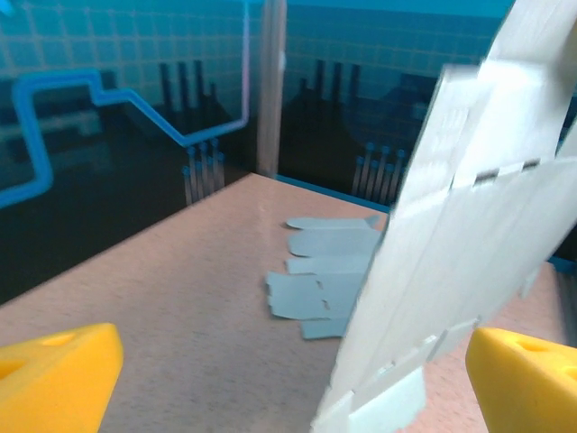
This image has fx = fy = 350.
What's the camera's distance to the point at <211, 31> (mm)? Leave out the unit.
681
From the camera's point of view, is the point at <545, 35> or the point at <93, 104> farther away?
point at <93, 104>
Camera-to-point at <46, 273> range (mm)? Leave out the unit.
530
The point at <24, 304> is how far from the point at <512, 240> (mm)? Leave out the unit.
595
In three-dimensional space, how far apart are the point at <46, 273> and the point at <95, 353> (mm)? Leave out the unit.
554
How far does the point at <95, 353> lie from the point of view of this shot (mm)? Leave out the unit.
83
